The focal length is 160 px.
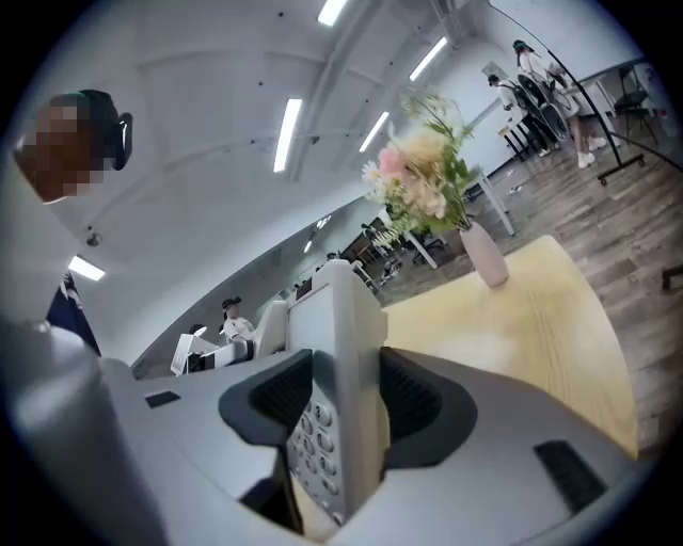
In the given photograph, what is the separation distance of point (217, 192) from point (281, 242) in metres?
1.732

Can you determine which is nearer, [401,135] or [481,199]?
[481,199]

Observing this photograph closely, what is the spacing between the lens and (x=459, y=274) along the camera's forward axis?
1.619 m

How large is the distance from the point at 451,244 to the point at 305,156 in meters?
3.806

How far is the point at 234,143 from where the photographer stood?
6.567 ft

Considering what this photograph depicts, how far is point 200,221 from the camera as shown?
2.568 metres

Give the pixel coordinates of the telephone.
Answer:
(342, 353)

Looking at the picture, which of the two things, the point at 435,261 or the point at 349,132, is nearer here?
the point at 435,261

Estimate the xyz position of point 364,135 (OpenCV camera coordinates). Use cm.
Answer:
(53.5, -399.7, 395.2)

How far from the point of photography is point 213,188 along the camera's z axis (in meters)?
2.433

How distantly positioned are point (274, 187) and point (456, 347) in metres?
4.552

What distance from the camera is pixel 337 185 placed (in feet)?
15.335

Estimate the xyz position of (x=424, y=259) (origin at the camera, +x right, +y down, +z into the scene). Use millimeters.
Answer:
(1439, -199, 2808)

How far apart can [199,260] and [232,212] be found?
124.7cm

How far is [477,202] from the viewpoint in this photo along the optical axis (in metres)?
2.748

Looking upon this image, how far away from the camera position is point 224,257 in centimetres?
260.9

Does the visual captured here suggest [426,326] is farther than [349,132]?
No

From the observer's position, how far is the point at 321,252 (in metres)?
6.009
